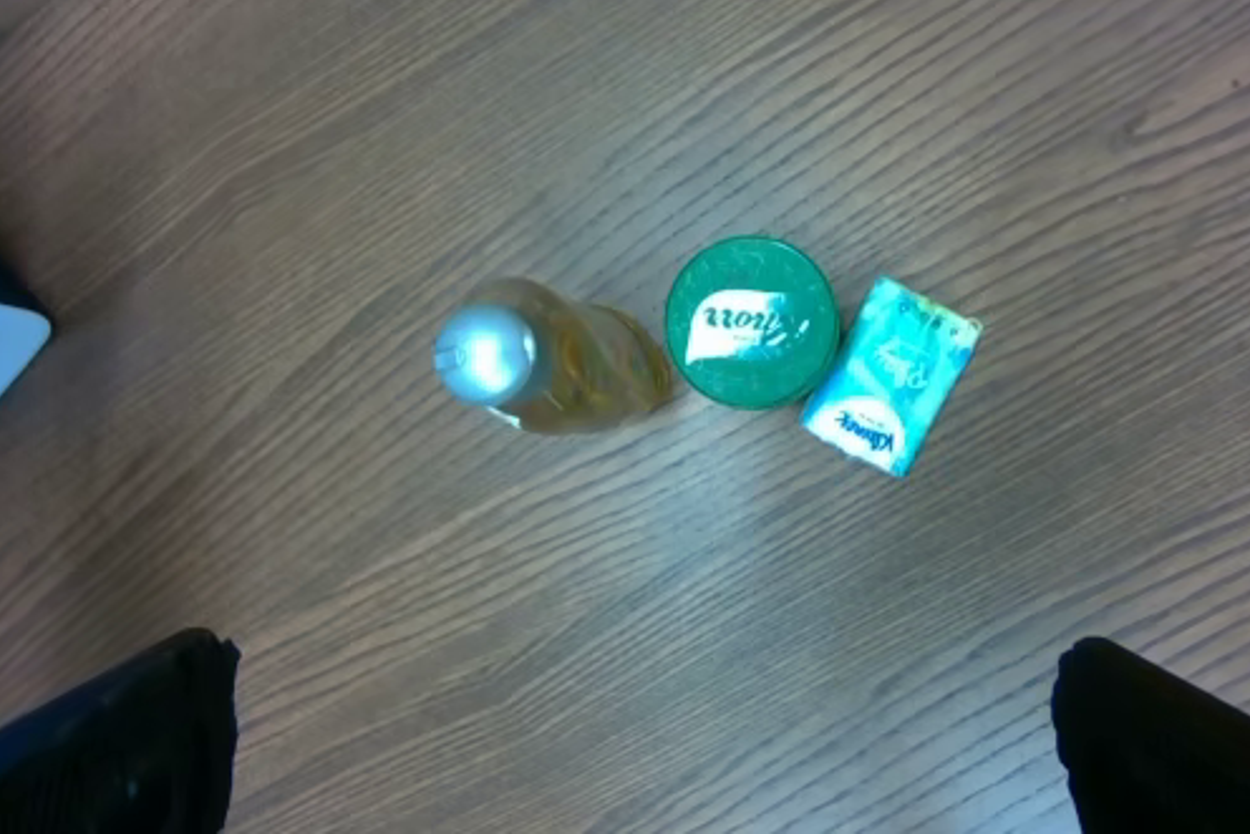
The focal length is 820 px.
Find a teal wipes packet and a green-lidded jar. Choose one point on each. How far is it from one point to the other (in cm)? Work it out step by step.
Teal wipes packet: at (878, 401), depth ≈ 35.1 cm
Green-lidded jar: at (754, 321), depth ≈ 29.9 cm
Difference across the image ≈ 6.6 cm
Depth difference = 35.1 − 29.9 = 5.2 cm
Distance = √(difference across the image² + depth difference²) = √(6.6² + 5.2²) = 8.4 cm
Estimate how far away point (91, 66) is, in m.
0.457
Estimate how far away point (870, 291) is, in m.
0.354
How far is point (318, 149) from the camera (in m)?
0.431
